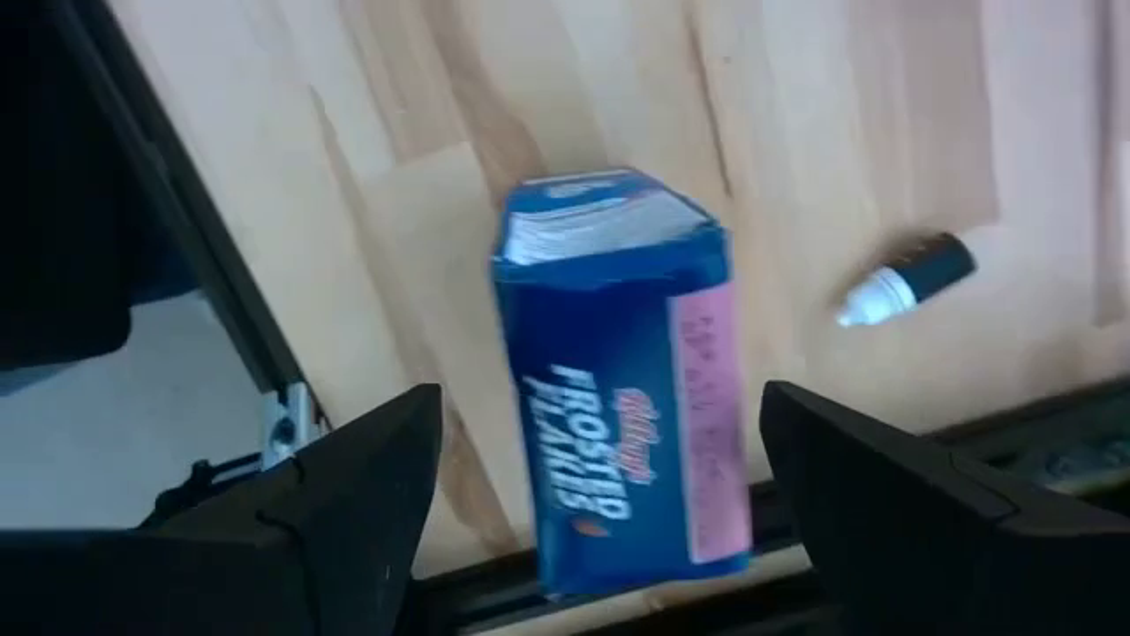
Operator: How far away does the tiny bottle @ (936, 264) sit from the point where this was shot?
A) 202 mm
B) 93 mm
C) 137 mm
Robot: A
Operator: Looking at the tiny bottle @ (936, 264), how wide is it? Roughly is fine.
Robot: 18 mm.
